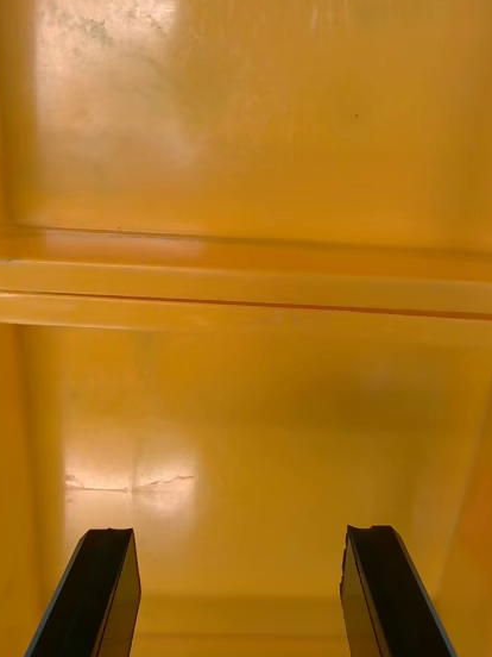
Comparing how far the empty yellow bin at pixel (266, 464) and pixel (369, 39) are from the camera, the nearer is pixel (369, 39).
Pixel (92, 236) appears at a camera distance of 256 millimetres.
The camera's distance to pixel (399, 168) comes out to 258 millimetres.
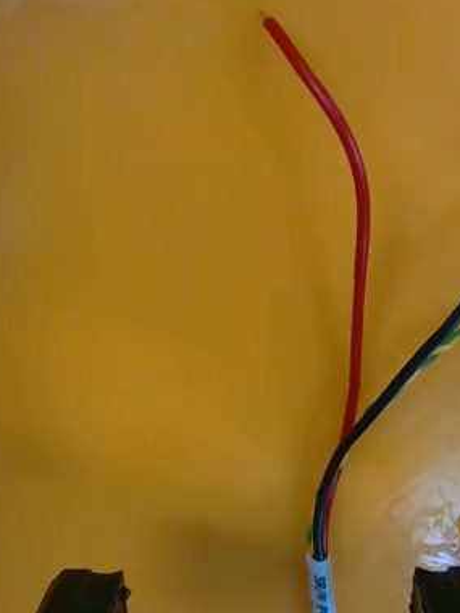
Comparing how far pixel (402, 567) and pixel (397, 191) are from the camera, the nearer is pixel (397, 191).
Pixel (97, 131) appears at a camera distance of 99 millimetres.
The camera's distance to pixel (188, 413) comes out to 116 millimetres.
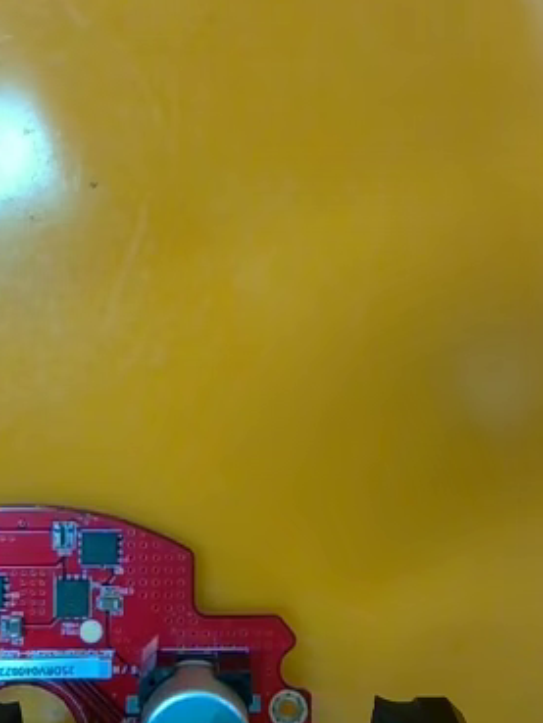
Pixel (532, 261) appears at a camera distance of 128 millimetres.
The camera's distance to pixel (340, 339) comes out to 125 millimetres.
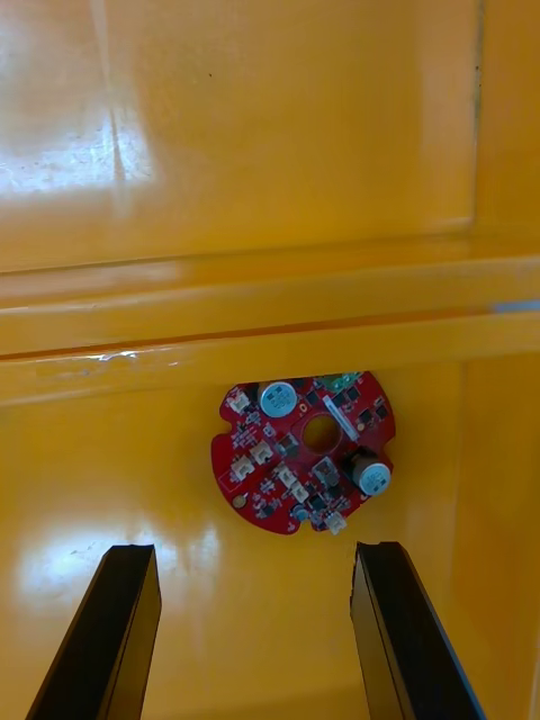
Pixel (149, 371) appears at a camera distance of 136 millimetres.
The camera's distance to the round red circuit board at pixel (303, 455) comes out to 210 millimetres.
